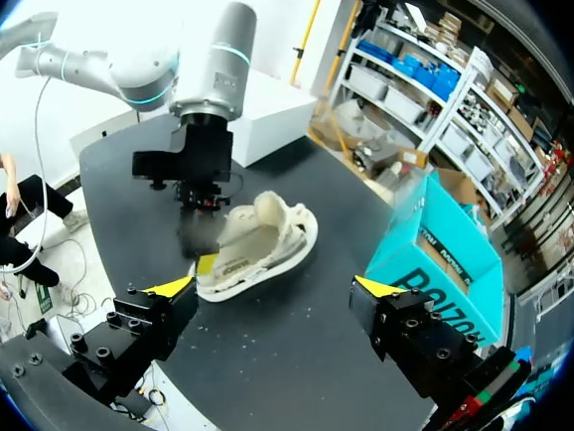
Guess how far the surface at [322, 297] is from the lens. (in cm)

Maybe 37.1 centimetres.

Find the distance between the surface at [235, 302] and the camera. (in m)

Its depth is about 0.325 metres.

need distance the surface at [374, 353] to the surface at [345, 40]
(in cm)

That's roughly 221.2 centimetres.

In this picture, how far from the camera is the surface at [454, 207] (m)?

I'd say 0.446 metres.

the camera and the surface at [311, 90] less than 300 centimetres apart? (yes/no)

Yes

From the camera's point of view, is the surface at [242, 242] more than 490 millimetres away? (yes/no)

No

